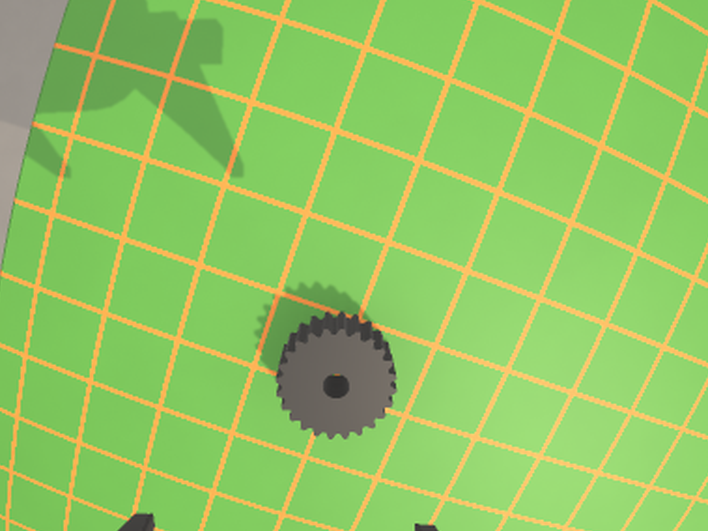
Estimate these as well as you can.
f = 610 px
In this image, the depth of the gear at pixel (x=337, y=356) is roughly 23 centimetres.
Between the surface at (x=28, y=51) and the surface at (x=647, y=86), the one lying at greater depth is the surface at (x=28, y=51).
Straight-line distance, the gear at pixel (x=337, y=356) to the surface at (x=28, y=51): 110 centimetres.
